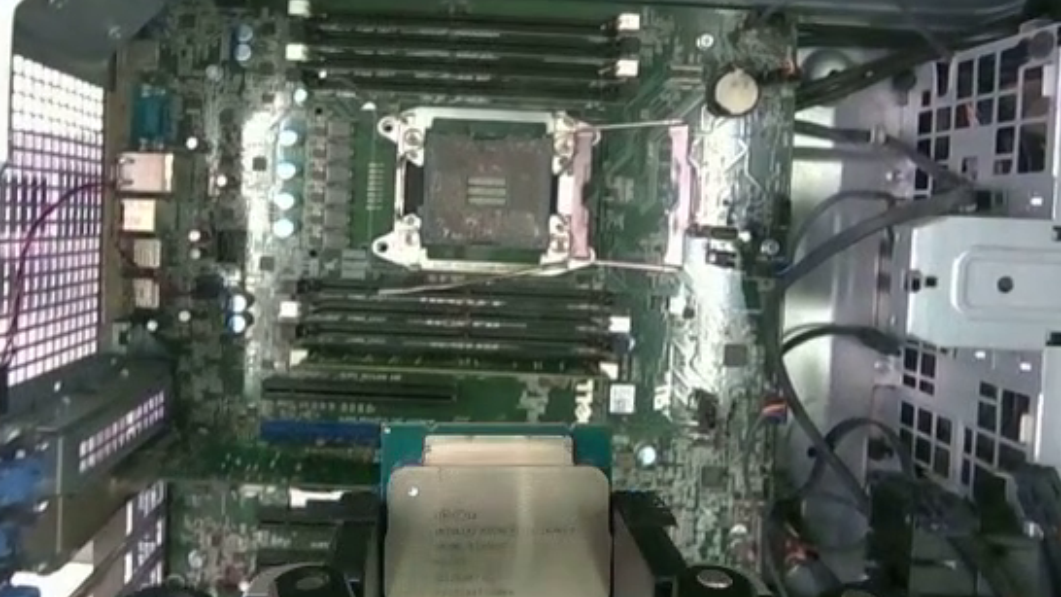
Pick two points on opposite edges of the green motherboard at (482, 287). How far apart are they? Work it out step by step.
Physical size ~ 28.6 cm
Opposite edges: (125, 287), (743, 287)
Apparent size = 743 - 125 = 618 px
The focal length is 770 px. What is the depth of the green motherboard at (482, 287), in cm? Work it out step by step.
Distance = focal length * physical size / apparent size = 770 * 28.6 / 618 = 35.6 cm
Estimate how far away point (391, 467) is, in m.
0.144
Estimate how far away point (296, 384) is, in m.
0.359
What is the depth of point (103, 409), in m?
0.290
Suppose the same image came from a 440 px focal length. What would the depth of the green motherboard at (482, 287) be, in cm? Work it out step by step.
Distance = focal length * physical size / apparent size = 440 * 28.6 / 618 = 20.4 cm
